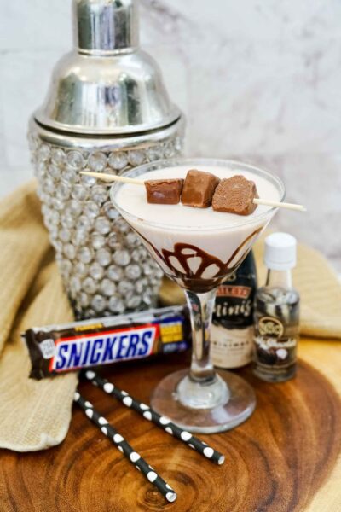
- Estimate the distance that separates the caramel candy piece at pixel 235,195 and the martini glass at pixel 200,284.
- I get 71 millimeters.
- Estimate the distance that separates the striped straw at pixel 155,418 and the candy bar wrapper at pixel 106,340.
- I get 74 millimeters.
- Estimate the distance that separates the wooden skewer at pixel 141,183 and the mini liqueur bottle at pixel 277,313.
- I get 141 millimeters.
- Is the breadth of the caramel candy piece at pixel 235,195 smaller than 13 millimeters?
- No.
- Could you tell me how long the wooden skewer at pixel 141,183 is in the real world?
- Approximately 146 millimeters.
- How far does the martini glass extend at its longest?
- Roughly 181 millimeters.
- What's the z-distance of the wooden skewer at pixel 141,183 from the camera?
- 706 millimeters, roughly.
